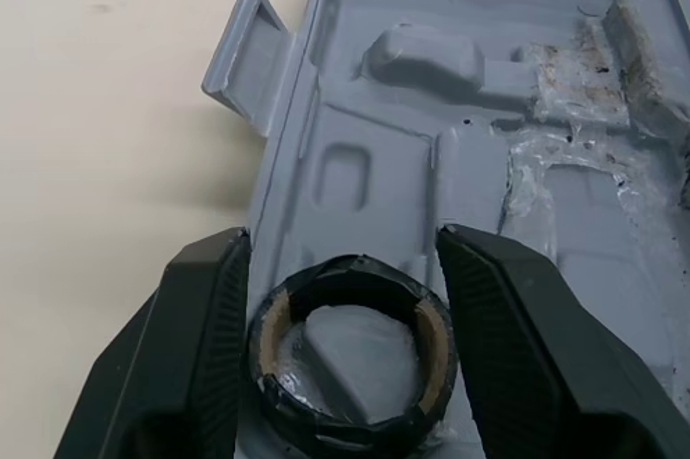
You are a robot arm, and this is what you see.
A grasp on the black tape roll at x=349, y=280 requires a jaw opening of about 42 mm.
